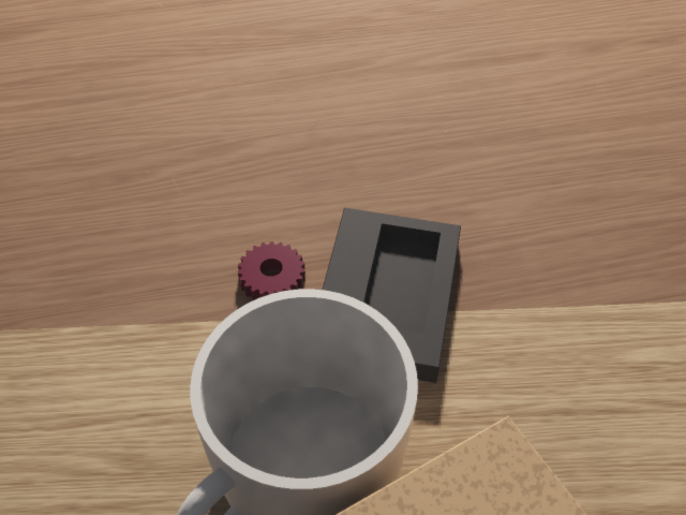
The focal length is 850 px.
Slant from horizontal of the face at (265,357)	87°
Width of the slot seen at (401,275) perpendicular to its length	0.033 meters
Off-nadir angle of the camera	38°
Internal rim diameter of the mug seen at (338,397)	0.083 meters
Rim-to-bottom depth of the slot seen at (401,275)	0.009 meters
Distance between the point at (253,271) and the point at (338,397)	0.087 meters
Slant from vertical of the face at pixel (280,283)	89°
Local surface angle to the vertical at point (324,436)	90°
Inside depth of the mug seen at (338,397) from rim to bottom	0.072 meters
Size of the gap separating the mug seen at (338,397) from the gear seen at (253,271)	0.050 meters
